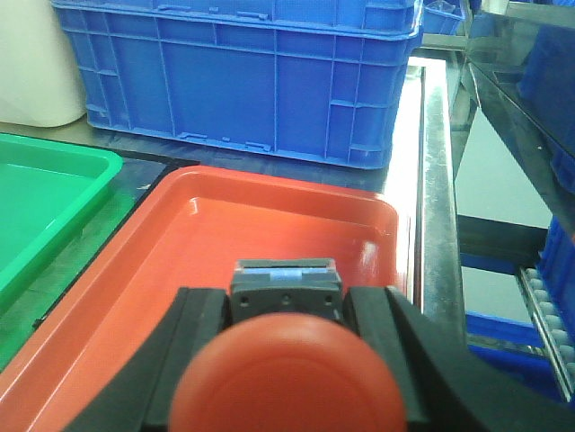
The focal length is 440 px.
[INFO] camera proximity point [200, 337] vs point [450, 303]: point [200, 337]
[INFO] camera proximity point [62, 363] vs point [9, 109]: point [62, 363]
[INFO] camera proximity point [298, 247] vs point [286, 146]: point [298, 247]
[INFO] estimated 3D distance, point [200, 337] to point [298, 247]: 34.4 cm
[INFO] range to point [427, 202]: 46.6 cm
